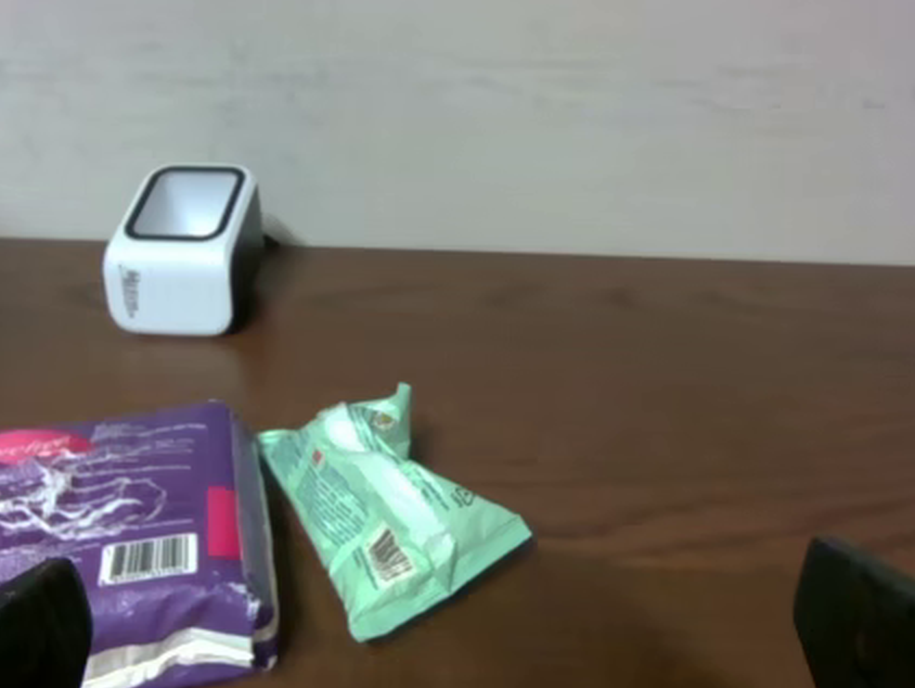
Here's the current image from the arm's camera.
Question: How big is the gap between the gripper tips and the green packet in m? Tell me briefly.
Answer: It measures 0.194 m.

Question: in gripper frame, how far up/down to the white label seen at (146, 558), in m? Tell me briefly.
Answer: Go 0.093 m down.

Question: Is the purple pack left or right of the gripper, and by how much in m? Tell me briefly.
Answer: I'd say 0.115 m to the left.

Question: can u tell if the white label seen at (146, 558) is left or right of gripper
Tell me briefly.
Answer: Left!

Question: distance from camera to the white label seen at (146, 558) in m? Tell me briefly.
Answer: The depth is 0.243 m.

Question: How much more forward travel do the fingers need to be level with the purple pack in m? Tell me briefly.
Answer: Around 0.149 m forward.

